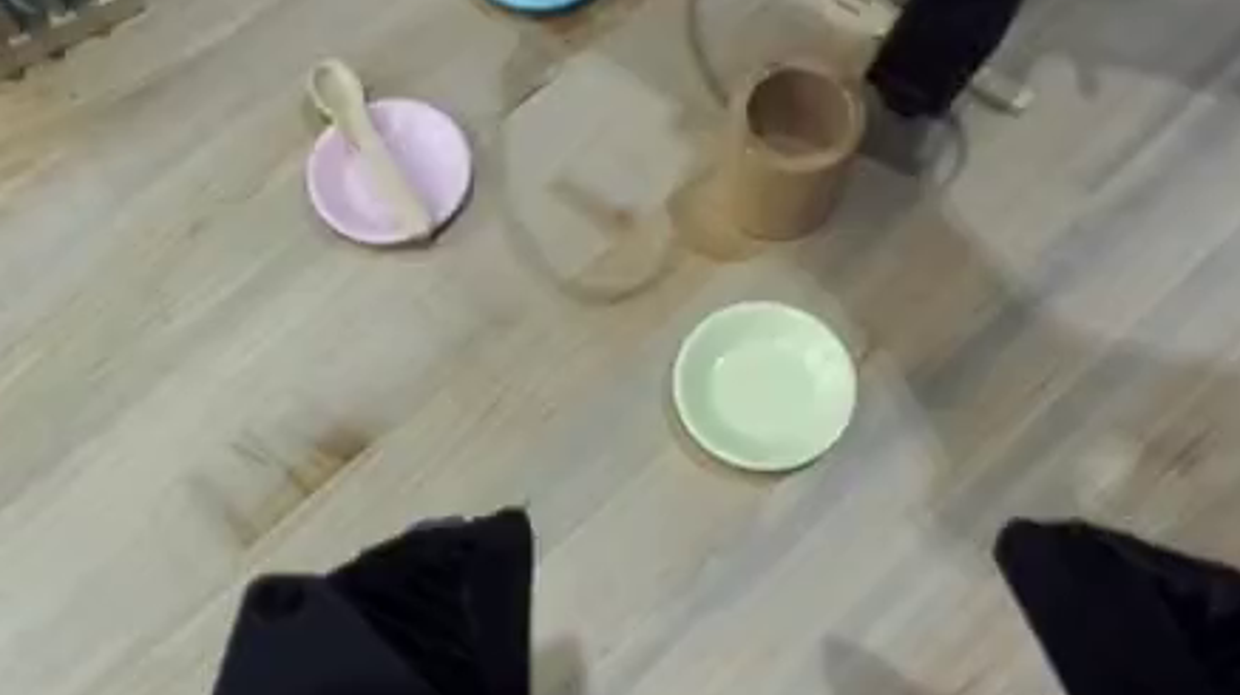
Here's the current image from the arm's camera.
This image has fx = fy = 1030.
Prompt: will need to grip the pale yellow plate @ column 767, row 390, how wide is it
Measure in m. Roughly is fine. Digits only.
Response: 0.08

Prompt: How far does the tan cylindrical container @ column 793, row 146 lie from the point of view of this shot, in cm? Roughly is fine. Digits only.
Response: 48

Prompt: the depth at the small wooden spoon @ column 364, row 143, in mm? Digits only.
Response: 503

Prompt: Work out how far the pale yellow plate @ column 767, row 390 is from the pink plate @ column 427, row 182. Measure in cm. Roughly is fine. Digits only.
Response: 19

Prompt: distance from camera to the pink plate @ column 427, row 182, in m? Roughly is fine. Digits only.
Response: 0.50

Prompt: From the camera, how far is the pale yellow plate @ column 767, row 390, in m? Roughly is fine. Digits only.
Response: 0.46

